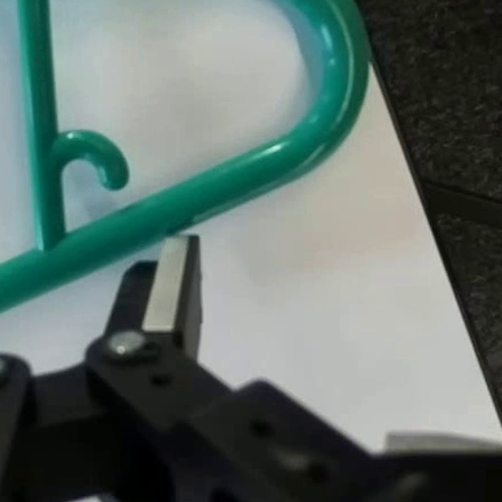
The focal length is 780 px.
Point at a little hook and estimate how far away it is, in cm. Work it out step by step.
Pixel: (88, 145)
Edge pixels: (53, 141), (130, 172)
Apparent span = sqrt((130 - 53)**2 + (172 - 141)**2) = 83 px
Actual span ~ 1.6 cm
Distance = focal length * actual span / apparent span = 780 * 1.6 / 83 = 15.0 cm
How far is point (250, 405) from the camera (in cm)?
9.4
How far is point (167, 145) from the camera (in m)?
0.152
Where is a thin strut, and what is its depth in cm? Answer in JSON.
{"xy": [38, 88], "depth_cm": 14.6}
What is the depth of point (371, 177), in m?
0.154
